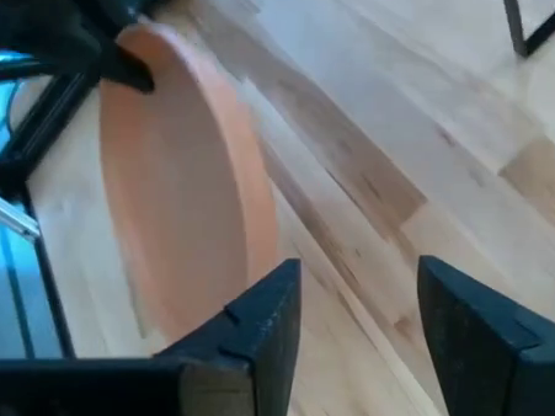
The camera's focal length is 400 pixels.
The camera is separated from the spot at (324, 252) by 31.9 centimetres.
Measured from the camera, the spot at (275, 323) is 7.1 centimetres away.
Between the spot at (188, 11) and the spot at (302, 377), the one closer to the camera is the spot at (302, 377).
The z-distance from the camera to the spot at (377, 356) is 27.8 centimetres.
